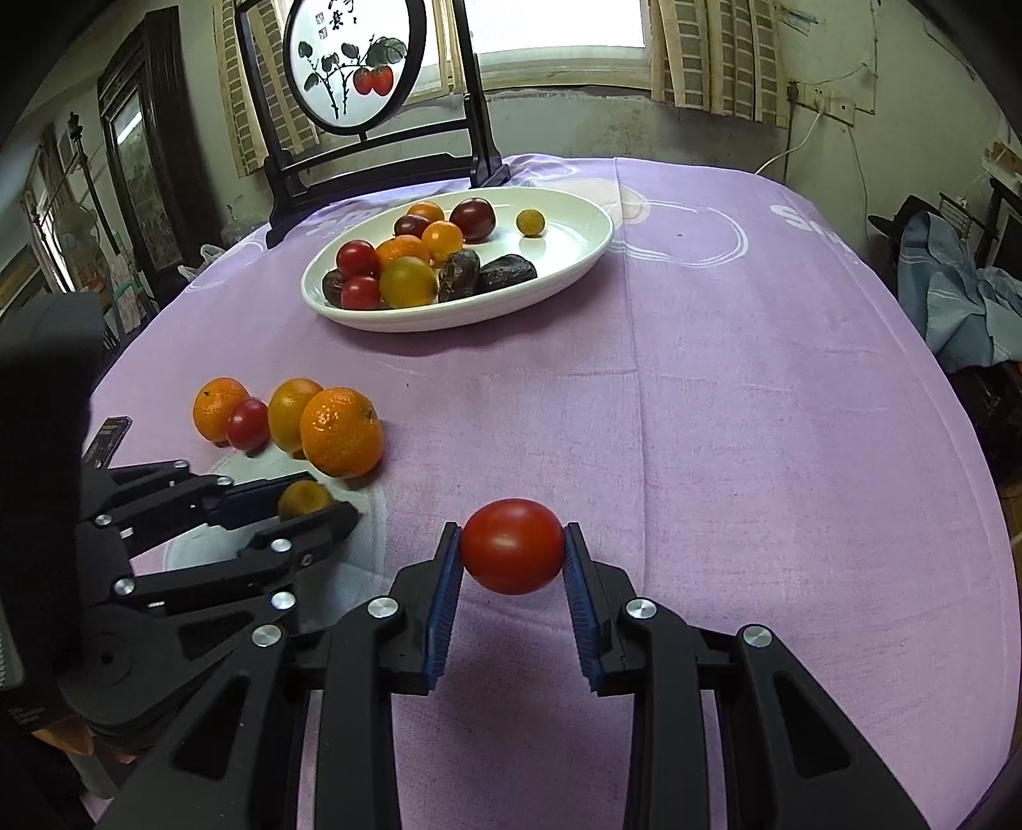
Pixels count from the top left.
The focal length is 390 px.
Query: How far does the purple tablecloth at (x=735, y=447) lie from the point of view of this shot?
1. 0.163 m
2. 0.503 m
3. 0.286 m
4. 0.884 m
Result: 1
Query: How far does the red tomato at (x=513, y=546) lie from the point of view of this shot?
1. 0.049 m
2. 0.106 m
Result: 2
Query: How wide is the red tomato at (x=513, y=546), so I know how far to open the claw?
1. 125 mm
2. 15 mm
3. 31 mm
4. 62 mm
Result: 3
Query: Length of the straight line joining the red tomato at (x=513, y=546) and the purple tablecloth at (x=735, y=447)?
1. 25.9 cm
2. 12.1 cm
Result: 2
